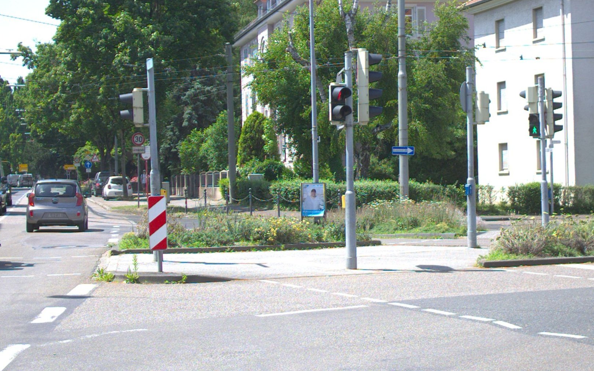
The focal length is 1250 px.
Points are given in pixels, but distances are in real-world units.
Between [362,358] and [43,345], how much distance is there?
290cm

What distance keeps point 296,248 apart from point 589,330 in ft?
40.4

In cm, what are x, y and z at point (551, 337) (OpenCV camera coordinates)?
(232, 138, 1136)

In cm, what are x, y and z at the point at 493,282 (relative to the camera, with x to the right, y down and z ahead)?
(269, 132, 1703)

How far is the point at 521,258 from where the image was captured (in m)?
19.9

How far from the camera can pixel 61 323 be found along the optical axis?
1249 cm

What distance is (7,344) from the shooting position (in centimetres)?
1114

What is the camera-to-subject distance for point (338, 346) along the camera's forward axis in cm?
1081

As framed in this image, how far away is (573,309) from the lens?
13636 millimetres

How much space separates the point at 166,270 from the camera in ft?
62.5

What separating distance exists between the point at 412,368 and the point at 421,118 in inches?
1527

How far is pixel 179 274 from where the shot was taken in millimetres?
17381

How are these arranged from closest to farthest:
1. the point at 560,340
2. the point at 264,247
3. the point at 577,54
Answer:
1. the point at 560,340
2. the point at 264,247
3. the point at 577,54

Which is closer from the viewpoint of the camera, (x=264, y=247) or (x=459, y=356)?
(x=459, y=356)

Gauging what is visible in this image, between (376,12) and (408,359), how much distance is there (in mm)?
45112

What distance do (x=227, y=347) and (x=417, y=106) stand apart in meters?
35.2

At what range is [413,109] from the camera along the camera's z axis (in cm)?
4527

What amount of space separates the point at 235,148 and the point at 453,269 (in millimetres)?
52372

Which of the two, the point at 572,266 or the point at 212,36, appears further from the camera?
the point at 212,36

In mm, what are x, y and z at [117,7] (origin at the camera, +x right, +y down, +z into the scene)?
(-7546, -7418, 52363)

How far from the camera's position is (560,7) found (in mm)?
53753

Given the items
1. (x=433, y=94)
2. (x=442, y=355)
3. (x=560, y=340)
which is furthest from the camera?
(x=433, y=94)

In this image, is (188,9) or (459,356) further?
(188,9)
